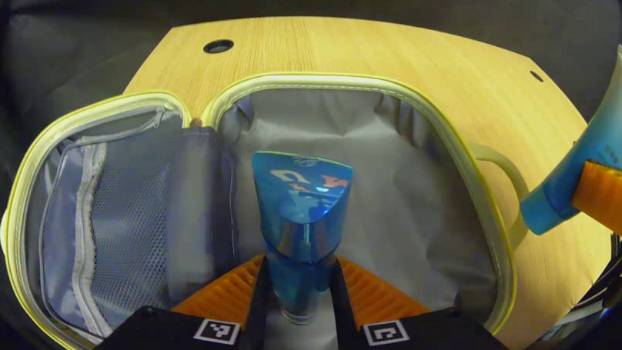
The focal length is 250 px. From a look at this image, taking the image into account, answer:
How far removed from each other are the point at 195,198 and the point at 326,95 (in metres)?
0.179

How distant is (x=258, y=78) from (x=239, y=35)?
27.8 cm

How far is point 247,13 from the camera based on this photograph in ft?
1.310

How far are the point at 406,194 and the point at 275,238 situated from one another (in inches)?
6.86

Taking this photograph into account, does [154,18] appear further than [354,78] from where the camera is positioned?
Yes

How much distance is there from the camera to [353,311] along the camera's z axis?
0.088 meters

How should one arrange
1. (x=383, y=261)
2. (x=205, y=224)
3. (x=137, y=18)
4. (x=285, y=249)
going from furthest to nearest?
(x=137, y=18) > (x=383, y=261) > (x=205, y=224) > (x=285, y=249)

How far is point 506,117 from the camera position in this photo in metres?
0.355

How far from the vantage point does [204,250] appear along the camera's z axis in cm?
13.6

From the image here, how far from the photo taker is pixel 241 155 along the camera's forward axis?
0.247 metres

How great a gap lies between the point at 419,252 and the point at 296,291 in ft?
0.452

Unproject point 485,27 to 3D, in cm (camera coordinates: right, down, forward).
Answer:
(47.6, -42.8, 41.4)

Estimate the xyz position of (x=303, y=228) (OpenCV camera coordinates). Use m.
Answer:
(-0.002, 0.022, 0.086)

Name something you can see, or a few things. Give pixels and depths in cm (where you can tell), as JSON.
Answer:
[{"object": "handle", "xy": [504, 164]}, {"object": "wooden desk", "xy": [472, 80], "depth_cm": 40.2}, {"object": "translucent blue bottle", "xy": [302, 211], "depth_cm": 8.6}, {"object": "mesh pocket", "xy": [125, 218]}]

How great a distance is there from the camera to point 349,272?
125mm

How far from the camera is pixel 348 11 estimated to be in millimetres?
410

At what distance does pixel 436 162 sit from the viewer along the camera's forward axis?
0.227 meters

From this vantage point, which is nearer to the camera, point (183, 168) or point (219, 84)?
point (183, 168)
